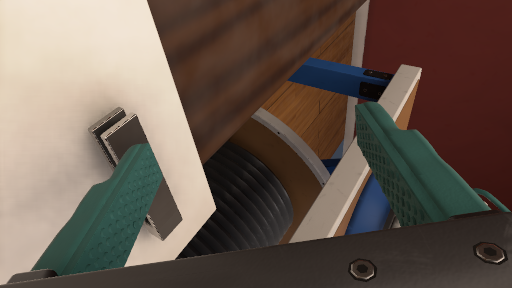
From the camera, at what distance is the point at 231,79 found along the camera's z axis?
0.838 feet

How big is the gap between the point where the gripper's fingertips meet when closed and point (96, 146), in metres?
0.081

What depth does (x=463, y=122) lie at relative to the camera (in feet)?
8.947

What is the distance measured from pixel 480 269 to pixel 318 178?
644mm

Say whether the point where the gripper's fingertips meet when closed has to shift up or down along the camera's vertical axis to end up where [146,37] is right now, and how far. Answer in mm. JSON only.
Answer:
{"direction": "up", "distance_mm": 54}

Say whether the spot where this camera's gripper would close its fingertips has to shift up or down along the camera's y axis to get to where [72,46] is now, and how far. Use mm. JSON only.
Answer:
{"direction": "up", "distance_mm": 41}

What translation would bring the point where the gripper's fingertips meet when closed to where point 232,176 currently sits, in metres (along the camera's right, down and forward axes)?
(-0.049, 0.071, 0.561)

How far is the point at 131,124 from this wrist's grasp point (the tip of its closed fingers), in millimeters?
62

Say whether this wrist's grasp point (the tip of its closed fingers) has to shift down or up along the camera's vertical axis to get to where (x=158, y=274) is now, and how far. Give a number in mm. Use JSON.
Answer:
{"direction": "down", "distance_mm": 26}

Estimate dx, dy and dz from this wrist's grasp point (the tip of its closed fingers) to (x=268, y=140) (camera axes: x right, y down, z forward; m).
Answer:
(0.028, -0.007, 0.549)

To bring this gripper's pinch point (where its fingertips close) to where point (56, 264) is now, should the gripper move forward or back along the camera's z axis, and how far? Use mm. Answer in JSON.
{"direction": "back", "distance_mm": 61}

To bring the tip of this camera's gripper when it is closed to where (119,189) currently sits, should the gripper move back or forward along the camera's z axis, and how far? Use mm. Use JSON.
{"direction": "back", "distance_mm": 31}

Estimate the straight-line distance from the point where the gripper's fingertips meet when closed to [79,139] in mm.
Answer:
83

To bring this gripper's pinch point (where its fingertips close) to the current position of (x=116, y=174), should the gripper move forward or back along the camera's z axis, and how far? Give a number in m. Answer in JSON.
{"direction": "back", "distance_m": 0.021}

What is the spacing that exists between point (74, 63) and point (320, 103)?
8.283 feet

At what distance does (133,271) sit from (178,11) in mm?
163

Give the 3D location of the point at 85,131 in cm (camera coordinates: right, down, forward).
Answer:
(-8.2, -0.6, 16.0)

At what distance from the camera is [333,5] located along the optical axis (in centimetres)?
37.4

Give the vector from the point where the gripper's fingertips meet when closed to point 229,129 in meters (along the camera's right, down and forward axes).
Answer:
(-0.021, -0.011, 0.122)

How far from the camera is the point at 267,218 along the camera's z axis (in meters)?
0.734
